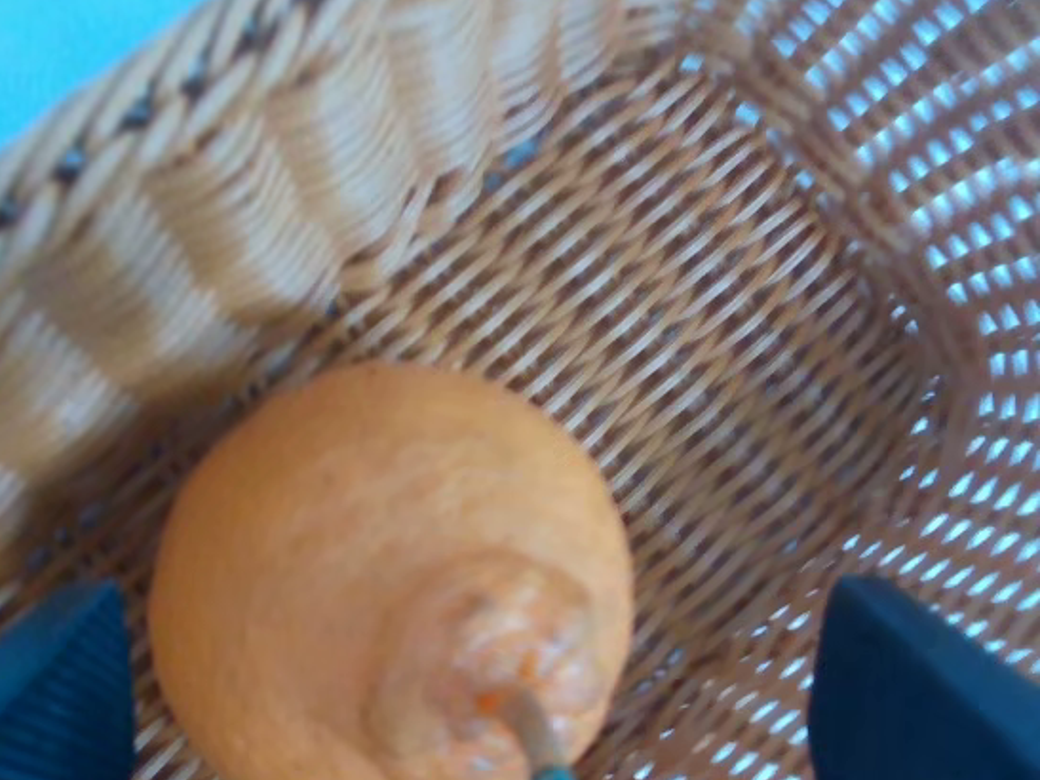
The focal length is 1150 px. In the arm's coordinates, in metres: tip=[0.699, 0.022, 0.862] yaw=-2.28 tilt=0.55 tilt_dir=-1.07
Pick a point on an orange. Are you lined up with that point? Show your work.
Orange: pixel (390, 588)
Going straight down, the gripper lands at: (415, 631)
Offset right in the picture ≈ -0.002 m
Offset up in the picture ≈ 0.005 m
Picture right, in the arm's axes = (cos(yaw), sin(yaw)) = (cos(-2.28), sin(-2.28)) = (-0.651, -0.759)
Picture up, in the arm's axes = (-sin(yaw), cos(yaw)) = (0.759, -0.651)
Move = offset right * picture right + offset up * picture up = -0.002 * (-0.651, -0.759) + 0.005 * (0.759, -0.651) = (0.005, -0.002) m
Goal = tip + move = (0.699, 0.022) + (0.005, -0.002) = (0.704, 0.020) m
Distance to move = sqrt(0.005^2 + (-0.002)^2) = 0.005 m
Lined up (within 0.02 m)? 0.005 < 0.02, so yes
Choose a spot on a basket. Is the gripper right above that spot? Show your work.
Basket: pixel (396, 130)
Going straight down, the gripper lands at: (415, 631)
Offset right in the picture ≈ 0.004 m
Offset up in the picture ≈ 0.080 m
Picture right, in the arm's axes = (cos(yaw), sin(yaw)) = (cos(-2.28), sin(-2.28)) = (-0.651, -0.759)
Picture up, in the arm's axes = (-sin(yaw), cos(yaw)) = (0.759, -0.651)
Move = offset right * picture right + offset up * picture up = 0.004 * (-0.651, -0.759) + 0.080 * (0.759, -0.651) = (0.058, -0.055) m
Goal = tip + move = (0.699, 0.022) + (0.058, -0.055) = (0.757, -0.033) m
Distance to move = sqrt(0.058^2 + (-0.055)^2) = 0.080 m
Lined up (within 0.02 m)? 0.080 >= 0.02, so no
